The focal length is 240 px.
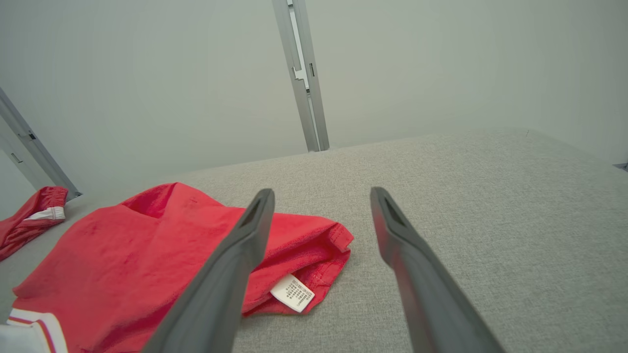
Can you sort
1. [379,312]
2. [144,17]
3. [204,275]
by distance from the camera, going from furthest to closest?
[144,17], [379,312], [204,275]

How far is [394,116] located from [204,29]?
593 millimetres

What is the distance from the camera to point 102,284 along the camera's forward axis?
242mm

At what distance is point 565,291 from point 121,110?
1.065 m

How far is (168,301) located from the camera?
201 mm

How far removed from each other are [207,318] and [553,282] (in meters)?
0.258

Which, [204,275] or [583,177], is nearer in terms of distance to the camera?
[204,275]

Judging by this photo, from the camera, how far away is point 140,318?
19.9 cm

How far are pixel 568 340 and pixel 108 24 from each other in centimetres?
105.4

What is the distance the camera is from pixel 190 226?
26.4 cm

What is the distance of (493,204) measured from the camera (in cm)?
26.7

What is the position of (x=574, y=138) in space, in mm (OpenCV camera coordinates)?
(807, -113, 714)

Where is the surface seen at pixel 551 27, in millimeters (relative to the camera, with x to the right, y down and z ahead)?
(605, -378, 581)

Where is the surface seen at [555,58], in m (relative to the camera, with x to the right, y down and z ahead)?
(0.646, -0.314, 0.614)

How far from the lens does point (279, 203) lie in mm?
338

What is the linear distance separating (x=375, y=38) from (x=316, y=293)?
2.120 feet

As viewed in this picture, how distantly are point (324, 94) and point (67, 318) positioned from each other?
26.86 inches

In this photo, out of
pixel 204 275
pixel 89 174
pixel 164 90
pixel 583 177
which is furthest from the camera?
pixel 89 174

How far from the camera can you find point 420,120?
731 mm

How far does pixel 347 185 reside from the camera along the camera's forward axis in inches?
13.71

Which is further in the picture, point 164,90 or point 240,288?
point 164,90

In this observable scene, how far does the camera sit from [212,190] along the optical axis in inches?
16.27

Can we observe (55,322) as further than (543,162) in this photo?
No
